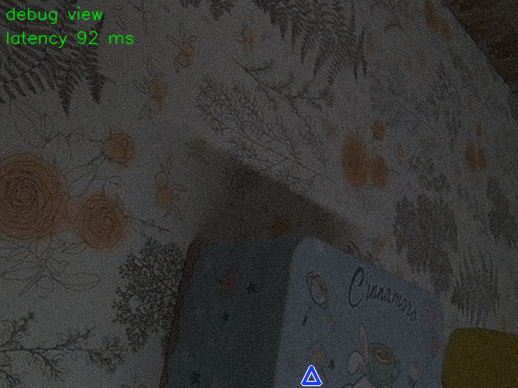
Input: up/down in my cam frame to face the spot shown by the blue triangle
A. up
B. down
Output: B.
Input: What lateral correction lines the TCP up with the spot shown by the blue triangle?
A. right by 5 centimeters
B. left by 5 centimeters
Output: A.
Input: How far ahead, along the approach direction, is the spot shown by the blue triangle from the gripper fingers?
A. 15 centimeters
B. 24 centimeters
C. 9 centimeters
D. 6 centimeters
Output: C.
